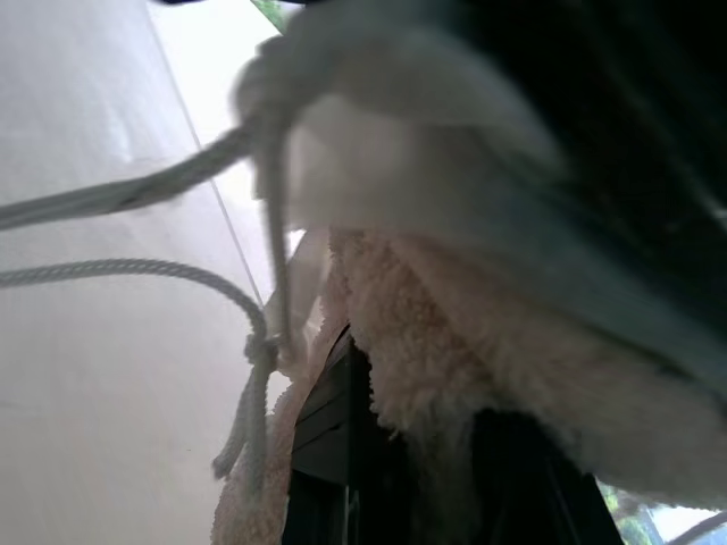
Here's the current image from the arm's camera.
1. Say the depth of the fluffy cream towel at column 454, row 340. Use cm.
5.9 cm
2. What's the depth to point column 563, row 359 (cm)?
5.6 cm
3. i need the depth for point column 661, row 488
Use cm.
5.8 cm
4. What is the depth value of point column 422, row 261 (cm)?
6.3 cm
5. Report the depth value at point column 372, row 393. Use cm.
6.1 cm
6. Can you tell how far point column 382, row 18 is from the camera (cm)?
6.7 cm
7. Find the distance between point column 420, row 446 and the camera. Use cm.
5.7 cm
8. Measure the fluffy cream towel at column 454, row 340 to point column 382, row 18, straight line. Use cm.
4.9 cm
